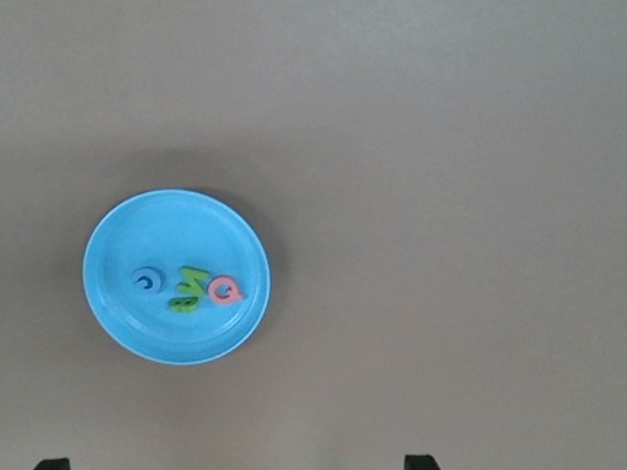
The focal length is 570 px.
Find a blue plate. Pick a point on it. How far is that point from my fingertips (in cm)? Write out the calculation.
Where the fingertips would meet: pixel (238, 466), depth ≈ 16.4 cm
Blue plate: pixel (176, 267), depth ≈ 61.5 cm
Ahead = object depth - fingertip depth = 61.5 - 16.4 = 45.1 cm
Right of the fingertips ≈ -9.7 cm
Down from the fingertips ≈ -5.4 cm
Distance = √(ahead² + right² + down²) = √(45.1² + (-9.7)² + (-5.4)²) = 46.4 cm
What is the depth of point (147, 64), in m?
0.55
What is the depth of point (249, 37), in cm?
54.2
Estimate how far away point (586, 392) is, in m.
0.65
